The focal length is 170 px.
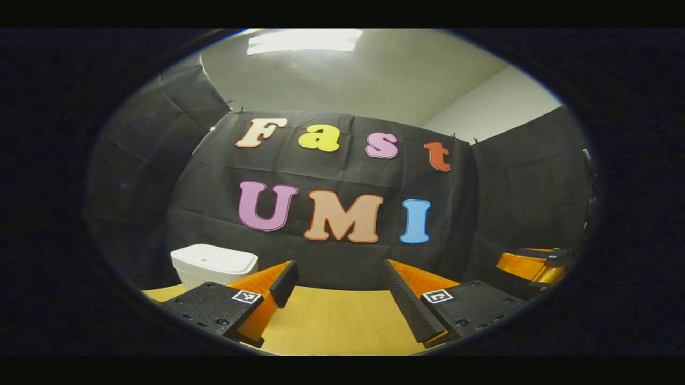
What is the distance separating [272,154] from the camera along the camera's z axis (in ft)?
2.703

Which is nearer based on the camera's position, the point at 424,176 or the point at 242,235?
the point at 242,235

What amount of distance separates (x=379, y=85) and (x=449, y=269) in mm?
1948

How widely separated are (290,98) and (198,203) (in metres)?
1.639

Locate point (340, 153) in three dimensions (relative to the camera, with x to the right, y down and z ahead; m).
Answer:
(-0.010, -0.241, 0.857)

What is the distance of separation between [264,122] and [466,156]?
1.246 m

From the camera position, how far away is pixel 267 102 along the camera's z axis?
161.1 centimetres

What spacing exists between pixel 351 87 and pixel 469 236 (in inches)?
73.66

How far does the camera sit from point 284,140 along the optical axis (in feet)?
2.832

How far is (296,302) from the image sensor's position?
54.0 centimetres

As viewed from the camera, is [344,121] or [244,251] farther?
[344,121]

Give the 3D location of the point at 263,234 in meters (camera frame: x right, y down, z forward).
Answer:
(-0.372, 0.215, 0.713)

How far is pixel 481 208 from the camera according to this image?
1.964ft

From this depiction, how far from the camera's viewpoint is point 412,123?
1.918 m

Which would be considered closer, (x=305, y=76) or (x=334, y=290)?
(x=334, y=290)

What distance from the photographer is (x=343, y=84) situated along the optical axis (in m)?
1.473

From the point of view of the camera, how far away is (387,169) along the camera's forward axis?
2.705ft

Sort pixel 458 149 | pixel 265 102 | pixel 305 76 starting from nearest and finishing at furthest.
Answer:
pixel 458 149 < pixel 305 76 < pixel 265 102

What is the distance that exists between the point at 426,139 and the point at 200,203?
53.89 inches

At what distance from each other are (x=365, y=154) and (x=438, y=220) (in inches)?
21.03

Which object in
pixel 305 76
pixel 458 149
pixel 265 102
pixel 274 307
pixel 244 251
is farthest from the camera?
pixel 265 102

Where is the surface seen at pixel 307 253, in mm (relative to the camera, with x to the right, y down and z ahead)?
(-159, 310, 720)

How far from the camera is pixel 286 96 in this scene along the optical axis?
156.8 centimetres
